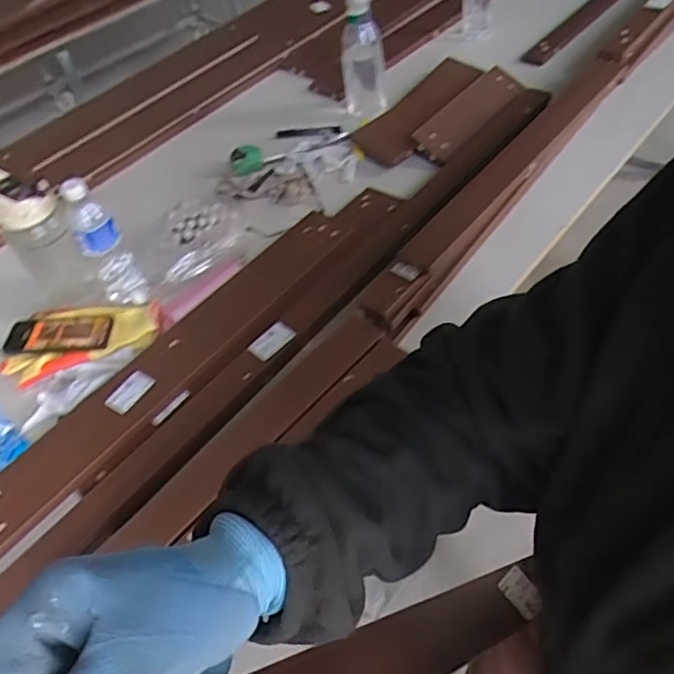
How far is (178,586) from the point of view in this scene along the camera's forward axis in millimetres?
235

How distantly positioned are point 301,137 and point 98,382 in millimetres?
735

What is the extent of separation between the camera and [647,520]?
0.254 metres

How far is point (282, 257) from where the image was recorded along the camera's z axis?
105.1 centimetres

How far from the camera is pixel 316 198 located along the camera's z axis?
3.836 feet

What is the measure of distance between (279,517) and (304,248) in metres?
0.824

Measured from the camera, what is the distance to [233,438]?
2.676ft

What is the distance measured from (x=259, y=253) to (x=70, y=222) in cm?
31.4

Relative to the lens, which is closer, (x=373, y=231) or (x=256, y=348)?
(x=256, y=348)

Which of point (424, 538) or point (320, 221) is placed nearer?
point (424, 538)

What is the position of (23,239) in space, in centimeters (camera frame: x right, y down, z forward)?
(-50.6, -15.8, 93.8)

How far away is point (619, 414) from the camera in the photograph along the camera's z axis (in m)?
0.270

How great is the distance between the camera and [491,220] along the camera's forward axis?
3.215 ft

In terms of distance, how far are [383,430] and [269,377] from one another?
20.25 inches

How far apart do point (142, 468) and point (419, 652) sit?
509 mm

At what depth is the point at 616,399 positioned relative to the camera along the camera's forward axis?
0.271 m

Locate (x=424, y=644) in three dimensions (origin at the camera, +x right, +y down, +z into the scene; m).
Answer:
(0.056, 0.199, 0.379)

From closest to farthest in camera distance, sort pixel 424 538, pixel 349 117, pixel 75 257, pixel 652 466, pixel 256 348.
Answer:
1. pixel 652 466
2. pixel 424 538
3. pixel 256 348
4. pixel 75 257
5. pixel 349 117

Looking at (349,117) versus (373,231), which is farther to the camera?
(349,117)

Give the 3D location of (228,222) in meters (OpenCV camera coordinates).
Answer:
(-0.203, -0.215, 1.088)

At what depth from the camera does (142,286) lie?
103.0 centimetres

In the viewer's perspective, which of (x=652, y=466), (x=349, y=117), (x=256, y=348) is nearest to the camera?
(x=652, y=466)

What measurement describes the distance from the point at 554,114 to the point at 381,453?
0.994m
